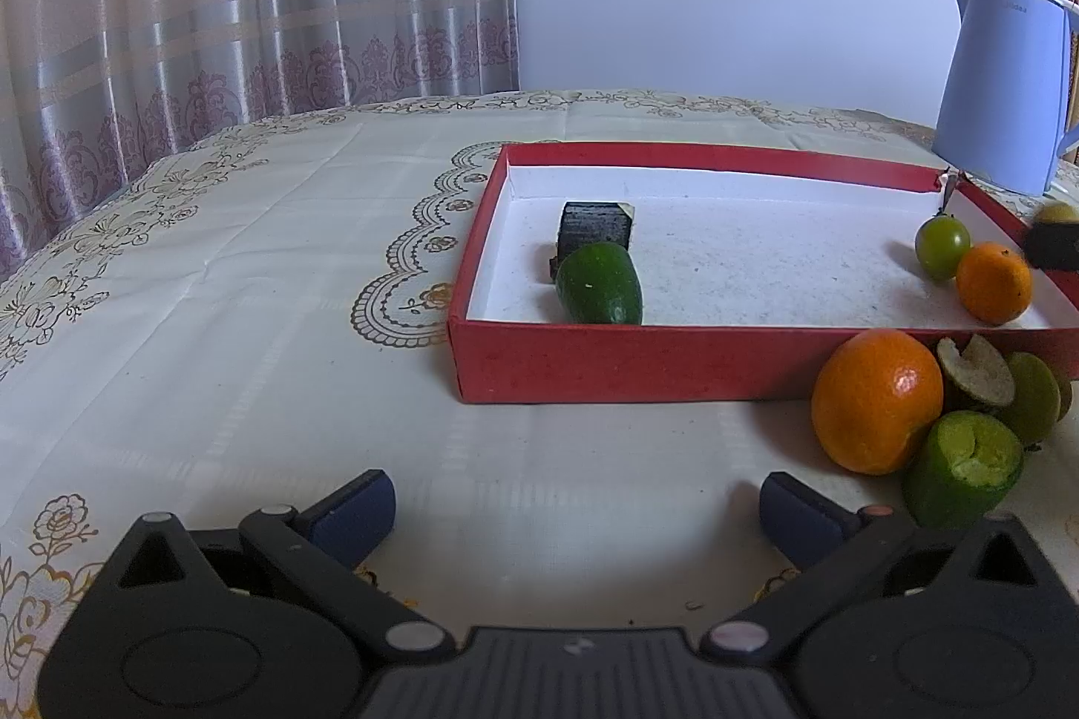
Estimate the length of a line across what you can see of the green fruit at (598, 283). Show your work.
Real span ≈ 3.1 cm
Edge pixels: (555, 283), (639, 283)
Span in pixels = 639 - 555 = 84 px
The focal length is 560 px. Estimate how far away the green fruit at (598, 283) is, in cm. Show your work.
Depth = focal length · real span / span in pixels = 560 · 3.1 / 84 = 20.7 cm
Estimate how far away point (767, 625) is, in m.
0.062
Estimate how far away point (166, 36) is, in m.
0.551
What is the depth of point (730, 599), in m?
0.124
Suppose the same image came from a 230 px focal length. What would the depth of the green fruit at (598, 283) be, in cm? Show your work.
Depth = focal length · real span / span in pixels = 230 · 3.1 / 84 = 8.5 cm
